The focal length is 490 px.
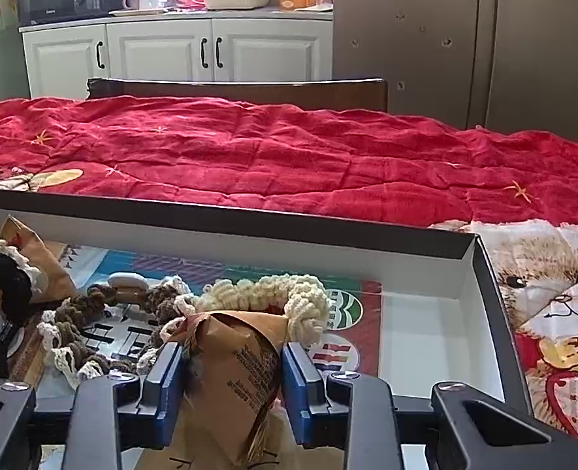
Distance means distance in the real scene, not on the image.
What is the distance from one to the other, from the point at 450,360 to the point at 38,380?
184 mm

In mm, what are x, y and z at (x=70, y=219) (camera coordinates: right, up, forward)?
(-132, 9, 274)

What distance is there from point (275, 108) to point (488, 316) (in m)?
0.379

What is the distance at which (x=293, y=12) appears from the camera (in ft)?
5.149

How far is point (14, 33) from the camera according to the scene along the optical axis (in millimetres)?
1829

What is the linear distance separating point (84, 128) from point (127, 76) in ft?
4.781

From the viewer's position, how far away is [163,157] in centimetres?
41.7

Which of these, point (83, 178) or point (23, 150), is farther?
point (23, 150)

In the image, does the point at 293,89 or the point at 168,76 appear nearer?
the point at 293,89

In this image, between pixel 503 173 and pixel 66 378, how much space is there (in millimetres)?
375

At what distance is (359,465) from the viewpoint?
0.065m

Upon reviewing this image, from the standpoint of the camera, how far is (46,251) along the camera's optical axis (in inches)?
8.75

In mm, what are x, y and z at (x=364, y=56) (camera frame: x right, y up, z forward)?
(214, 482, 1256)

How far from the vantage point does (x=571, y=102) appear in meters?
1.174

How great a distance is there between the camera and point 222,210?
25.9 cm

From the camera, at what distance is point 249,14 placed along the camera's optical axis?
62.92 inches

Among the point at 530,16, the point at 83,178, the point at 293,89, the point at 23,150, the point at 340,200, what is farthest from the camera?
the point at 530,16
